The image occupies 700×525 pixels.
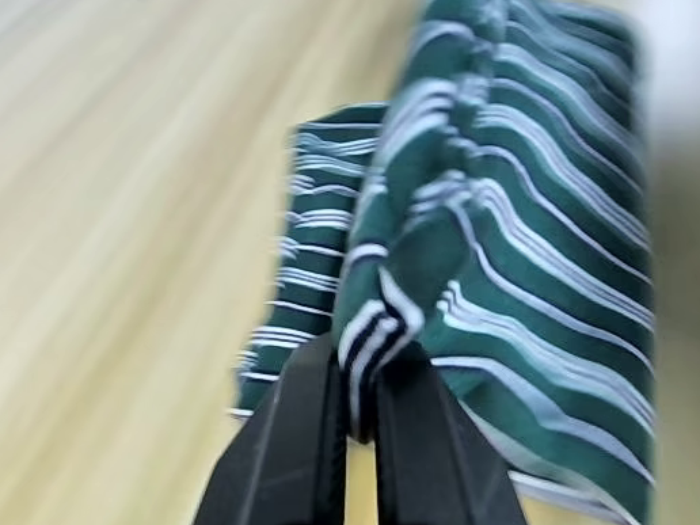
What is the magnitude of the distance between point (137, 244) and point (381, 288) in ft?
0.789

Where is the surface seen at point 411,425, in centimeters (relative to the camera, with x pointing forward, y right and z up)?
(6.1, 1.0, -2.5)

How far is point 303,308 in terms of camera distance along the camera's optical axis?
0.621 ft

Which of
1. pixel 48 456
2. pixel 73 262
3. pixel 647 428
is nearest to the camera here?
pixel 647 428

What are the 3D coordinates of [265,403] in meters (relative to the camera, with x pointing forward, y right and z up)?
(0.067, -0.014, -0.024)

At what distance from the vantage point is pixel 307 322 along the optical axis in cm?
18.4

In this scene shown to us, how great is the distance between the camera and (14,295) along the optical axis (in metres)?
0.260

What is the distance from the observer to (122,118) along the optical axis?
0.369 meters

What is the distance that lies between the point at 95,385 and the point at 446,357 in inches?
7.09

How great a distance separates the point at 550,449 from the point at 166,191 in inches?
10.97

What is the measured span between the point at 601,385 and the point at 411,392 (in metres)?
0.116

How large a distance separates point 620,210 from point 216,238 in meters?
0.218

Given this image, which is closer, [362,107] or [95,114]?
[362,107]

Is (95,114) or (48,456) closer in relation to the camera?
(48,456)

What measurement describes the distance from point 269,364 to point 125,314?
0.107m

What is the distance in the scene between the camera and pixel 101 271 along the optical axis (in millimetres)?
258

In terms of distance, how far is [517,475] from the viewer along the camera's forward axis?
0.421 ft

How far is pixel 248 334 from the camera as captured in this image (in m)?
0.207

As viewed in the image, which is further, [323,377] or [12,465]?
[12,465]

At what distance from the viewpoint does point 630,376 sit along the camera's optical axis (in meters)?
0.150

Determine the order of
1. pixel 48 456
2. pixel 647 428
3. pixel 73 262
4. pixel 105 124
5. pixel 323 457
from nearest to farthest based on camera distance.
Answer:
pixel 323 457
pixel 647 428
pixel 48 456
pixel 73 262
pixel 105 124

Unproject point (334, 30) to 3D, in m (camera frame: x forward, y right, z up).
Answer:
(0.394, -0.014, 0.209)

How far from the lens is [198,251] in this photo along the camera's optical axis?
25.3 centimetres
